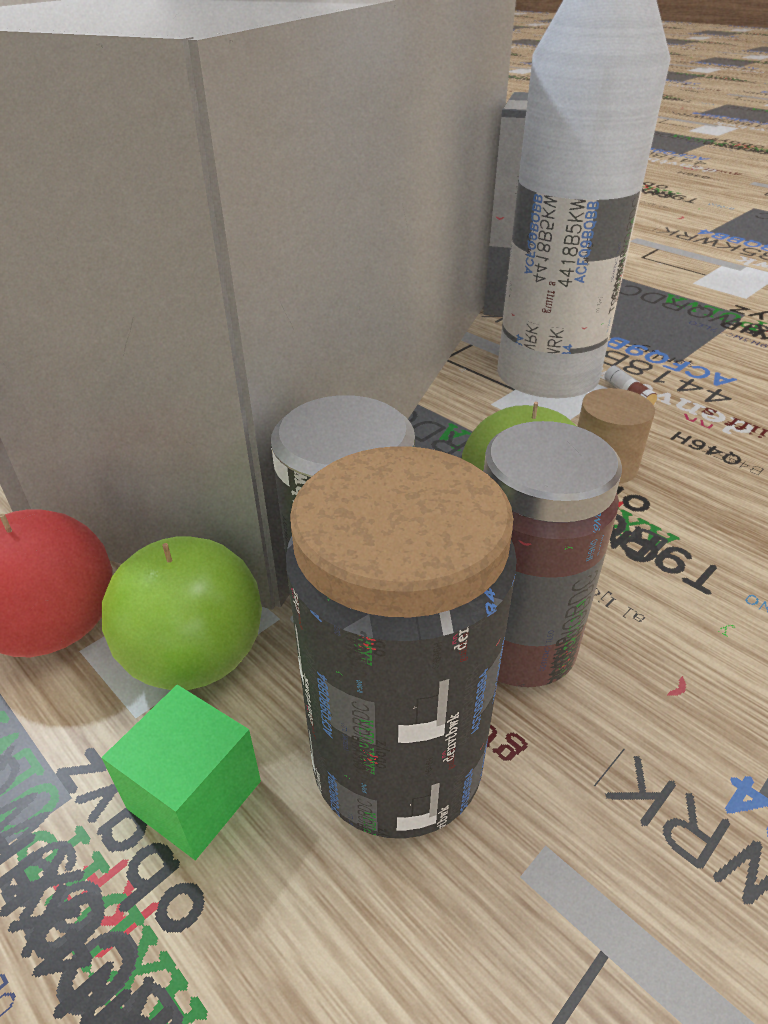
how far away is pixel column 618, row 661 from the camera in this shot
(1) 14 inches
(2) 23 inches
(3) 58 inches
(4) 36 inches
1
how far away is pixel column 179, row 552 from the camera in this shot
(1) 13 inches
(2) 7 inches
(3) 23 inches
(4) 41 inches
1
how far away is the cube at column 184, row 769 from the camera in this shot
(1) 23 inches
(2) 11 inches
(3) 50 inches
(4) 5 inches
2
